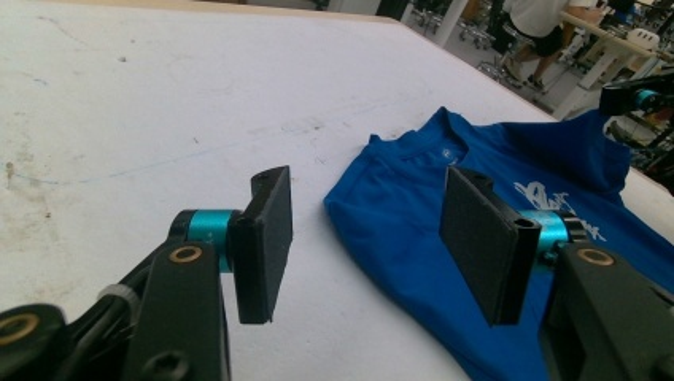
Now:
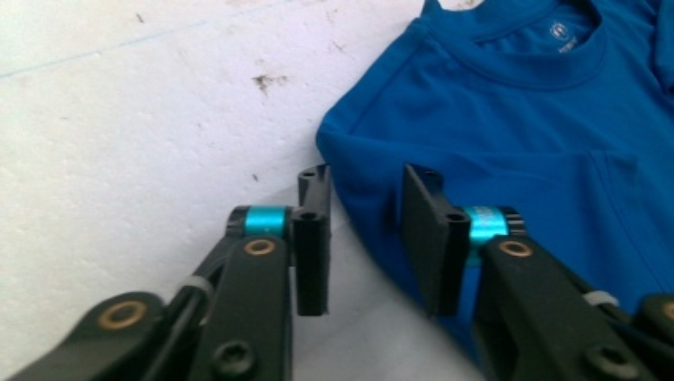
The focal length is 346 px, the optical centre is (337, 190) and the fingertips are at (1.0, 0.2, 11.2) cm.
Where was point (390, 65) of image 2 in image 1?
[355, 171]
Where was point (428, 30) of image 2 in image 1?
[375, 152]
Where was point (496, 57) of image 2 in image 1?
[414, 168]
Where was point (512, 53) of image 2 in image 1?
[423, 165]
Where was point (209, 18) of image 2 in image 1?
[238, 141]
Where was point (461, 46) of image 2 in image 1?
[394, 161]
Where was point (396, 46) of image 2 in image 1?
[357, 161]
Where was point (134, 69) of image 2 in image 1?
[198, 171]
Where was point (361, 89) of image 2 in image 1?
[341, 185]
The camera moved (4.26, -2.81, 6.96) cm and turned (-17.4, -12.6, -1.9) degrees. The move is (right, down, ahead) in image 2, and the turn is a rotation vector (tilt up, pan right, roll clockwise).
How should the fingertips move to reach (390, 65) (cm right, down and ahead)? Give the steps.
Same point in image 1: (355, 171)
Lens distortion: small
With the camera's turn undone = (355, 171) rotated by (17.4, 12.6, 1.9) degrees = (441, 59)
Disparity in x = 441 − 390 = 51 px
Pixels from centre = 441 − 337 = 104 px
Depth = (focal length × move right − pixels from centre × move ahead) ÷ disparity = (346 × 4.26 − 104 × 6.96) ÷ 51 = (1473.96 − 723.84) ÷ 51 = 750.12 ÷ 51 = 14.7 cm
Right of the camera = (x − centre x) × depth ÷ focal length = (390 − 337) × 14.7 ÷ 346 = 2.3 cm
Down from the camera = (y − centre y) × depth ÷ focal length = (65 − 190) × 14.7 ÷ 346 = -5.3 cm
From the fingertips = (right, down, depth) − fingertips = (2.3, -5.3, 14.7) − (1.0, 0.2, 11.2) = (1.3, -5.5, 3.5) cm
Between the fingers? no
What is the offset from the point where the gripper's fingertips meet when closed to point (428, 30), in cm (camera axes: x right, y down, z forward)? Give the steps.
Same point in image 1: (375, 152)
Lens distortion: small
With the camera's turn undone = (375, 152) rotated by (17.4, 12.6, 1.9) degrees = (466, 35)
Disparity in x = 466 − 428 = 38 px
Pixels from centre = 466 − 337 = 129 px
Depth = (focal length × move right − pixels from centre × move ahead) ÷ disparity = (346 × 4.26 − 129 × 6.96) ÷ 38 = (1473.96 − 897.84) ÷ 38 = 576.12 ÷ 38 = 15.2 cm
Right of the camera = (x − centre x) × depth ÷ focal length = (428 − 337) × 15.2 ÷ 346 = 4.0 cm
Down from the camera = (y − centre y) × depth ÷ focal length = (30 − 190) × 15.2 ÷ 346 = -7.0 cm
From the fingertips = (right, down, depth) − fingertips = (4.0, -7.0, 15.2) − (1.0, 0.2, 11.2) = (3.0, -7.2, 4.0) cm
Between the fingers? no
